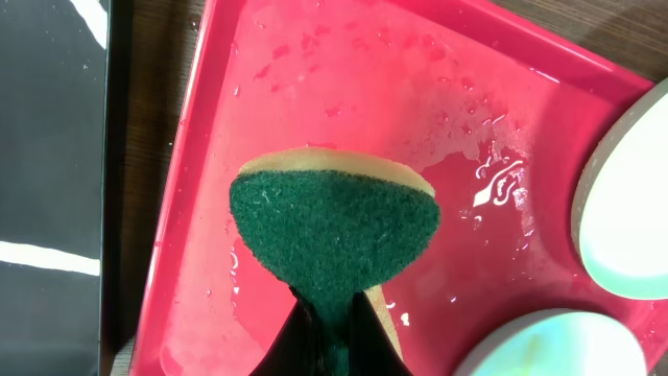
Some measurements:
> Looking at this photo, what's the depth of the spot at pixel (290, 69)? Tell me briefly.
Maybe 17.6 cm.
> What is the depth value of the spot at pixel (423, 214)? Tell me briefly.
Approximately 8.1 cm.
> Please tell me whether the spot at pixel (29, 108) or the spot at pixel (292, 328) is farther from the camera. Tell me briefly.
The spot at pixel (29, 108), I'd say.
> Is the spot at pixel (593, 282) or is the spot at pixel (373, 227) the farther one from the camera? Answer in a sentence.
I'd go with the spot at pixel (593, 282).
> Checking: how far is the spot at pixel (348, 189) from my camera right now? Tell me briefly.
Around 7.5 cm.
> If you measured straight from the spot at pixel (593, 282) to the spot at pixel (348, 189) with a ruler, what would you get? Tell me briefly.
approx 28.7 cm
